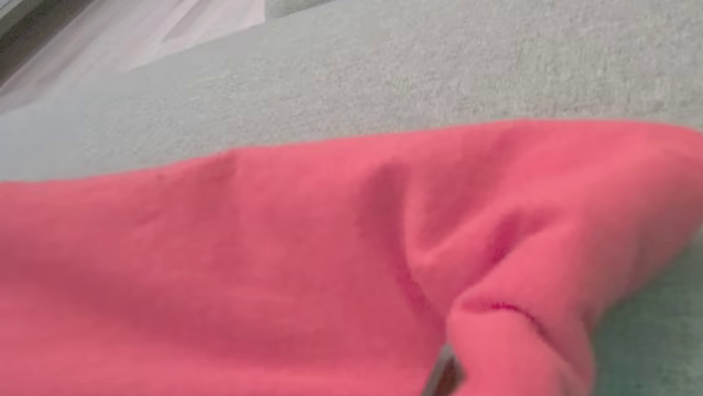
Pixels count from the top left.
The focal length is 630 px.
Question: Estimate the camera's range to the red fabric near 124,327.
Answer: 123 millimetres

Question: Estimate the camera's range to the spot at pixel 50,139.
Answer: 355 millimetres

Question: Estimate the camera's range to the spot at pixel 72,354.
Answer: 121 millimetres

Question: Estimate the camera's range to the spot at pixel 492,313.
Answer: 76 millimetres

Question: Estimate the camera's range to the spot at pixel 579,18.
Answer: 188 millimetres

